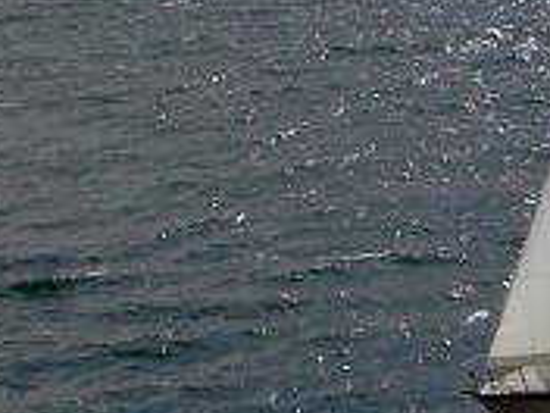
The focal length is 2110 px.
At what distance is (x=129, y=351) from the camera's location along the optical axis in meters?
74.2

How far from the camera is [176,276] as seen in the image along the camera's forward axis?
7967 centimetres

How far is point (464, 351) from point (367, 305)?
4.85 metres

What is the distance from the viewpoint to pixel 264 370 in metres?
73.0

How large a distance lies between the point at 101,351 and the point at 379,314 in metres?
10.3

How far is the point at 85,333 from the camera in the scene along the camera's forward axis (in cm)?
7567

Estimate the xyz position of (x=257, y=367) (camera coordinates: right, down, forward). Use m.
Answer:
(-0.60, 5.60, 73.20)

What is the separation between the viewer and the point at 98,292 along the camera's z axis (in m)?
78.7

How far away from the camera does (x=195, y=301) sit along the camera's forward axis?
7756cm

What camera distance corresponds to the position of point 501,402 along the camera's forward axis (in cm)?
6752

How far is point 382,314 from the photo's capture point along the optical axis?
76792mm

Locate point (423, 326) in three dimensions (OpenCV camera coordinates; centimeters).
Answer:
(536, 435, 7594)

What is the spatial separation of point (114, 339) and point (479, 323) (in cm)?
1318

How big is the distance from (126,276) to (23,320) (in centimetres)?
486

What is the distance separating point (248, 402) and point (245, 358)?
3076mm

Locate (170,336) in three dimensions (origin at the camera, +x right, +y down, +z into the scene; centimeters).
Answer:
(-373, 463, 7510)

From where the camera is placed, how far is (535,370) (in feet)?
231
